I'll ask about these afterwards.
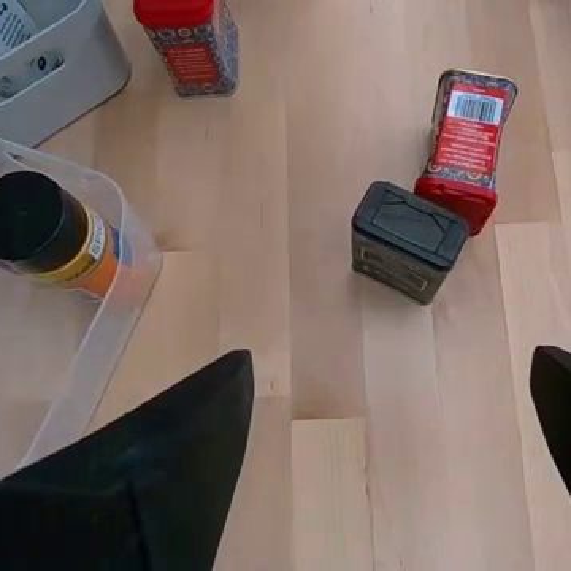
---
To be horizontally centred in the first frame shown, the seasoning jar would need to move right.
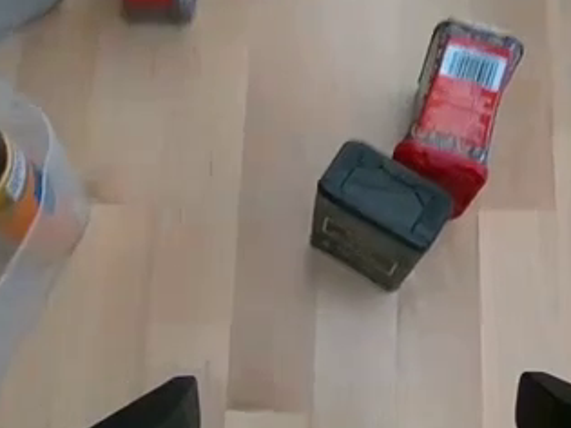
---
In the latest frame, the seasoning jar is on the right.
